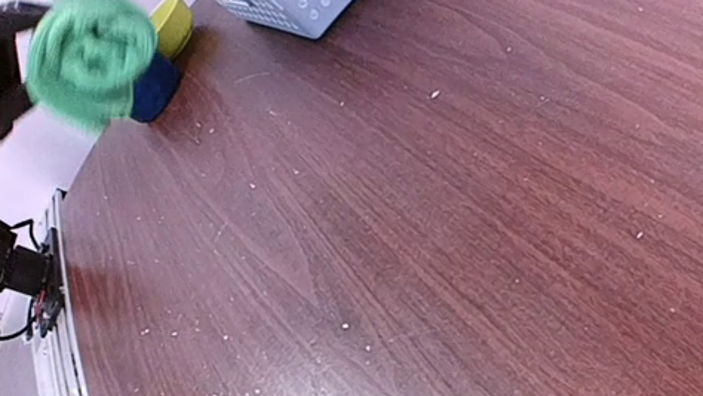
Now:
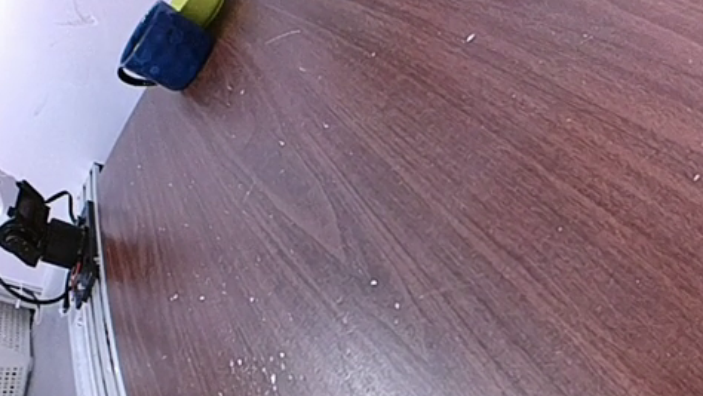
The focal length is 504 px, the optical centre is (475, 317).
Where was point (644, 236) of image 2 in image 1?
[592, 288]
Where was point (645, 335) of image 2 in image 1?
[593, 376]
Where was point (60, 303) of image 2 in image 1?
[23, 334]
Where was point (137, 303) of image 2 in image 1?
[106, 335]
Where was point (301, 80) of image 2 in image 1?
[271, 124]
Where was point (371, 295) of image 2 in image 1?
[343, 338]
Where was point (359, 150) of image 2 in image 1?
[329, 198]
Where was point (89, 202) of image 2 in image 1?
[53, 229]
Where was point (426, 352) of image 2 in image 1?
[396, 391]
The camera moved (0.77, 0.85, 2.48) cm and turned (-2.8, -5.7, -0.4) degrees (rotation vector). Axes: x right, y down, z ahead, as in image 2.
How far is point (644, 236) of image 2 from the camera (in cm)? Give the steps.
In image 1: (592, 288)
Lens distortion: too large to triangulate
Depth ≈ 18.9 cm
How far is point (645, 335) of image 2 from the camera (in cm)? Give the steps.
In image 1: (593, 376)
Lens distortion: small
Corrected for the turn = (593, 376) rotated by (2.8, 5.7, 0.4) degrees = (646, 353)
Disparity in y = 353 − 335 = 18 px
Pixels from centre = 353 − 317 = 36 px
Depth = (focal length × move down − pixels from centre × move ahead) ÷ disparity = (504 × 0.85 − 36 × 2.48) ÷ 18 = (428.4 − 89.28) ÷ 18 = 339.12 ÷ 18 = 18.8 cm
